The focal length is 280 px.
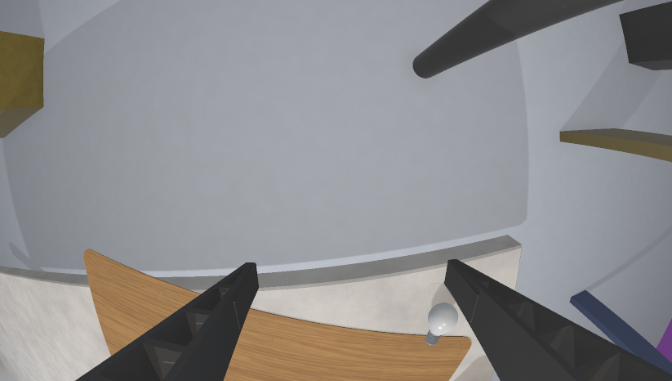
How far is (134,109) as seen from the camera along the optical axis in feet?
2.94

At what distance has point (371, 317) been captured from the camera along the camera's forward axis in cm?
21.6

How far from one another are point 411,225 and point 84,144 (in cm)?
152.2

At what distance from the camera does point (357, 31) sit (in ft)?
2.79

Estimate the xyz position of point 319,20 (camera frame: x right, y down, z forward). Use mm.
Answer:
(-57, -589, 840)

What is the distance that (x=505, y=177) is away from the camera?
0.97 metres

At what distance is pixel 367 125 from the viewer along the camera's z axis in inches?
36.51

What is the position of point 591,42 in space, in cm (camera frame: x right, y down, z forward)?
(127.0, -72.9, 81.3)

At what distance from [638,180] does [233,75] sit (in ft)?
7.46

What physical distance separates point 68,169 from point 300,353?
1538 millimetres

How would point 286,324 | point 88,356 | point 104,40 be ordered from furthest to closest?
point 104,40
point 88,356
point 286,324

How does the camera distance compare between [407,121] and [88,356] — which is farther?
[407,121]

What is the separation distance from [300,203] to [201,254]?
490 millimetres

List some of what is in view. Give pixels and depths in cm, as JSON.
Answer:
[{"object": "bulb", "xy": [441, 321], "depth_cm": 19.1}]

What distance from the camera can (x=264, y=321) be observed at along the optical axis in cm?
21.6

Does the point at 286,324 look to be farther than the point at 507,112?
No

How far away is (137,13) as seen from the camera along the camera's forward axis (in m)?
0.80

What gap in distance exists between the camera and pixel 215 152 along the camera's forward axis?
944 millimetres
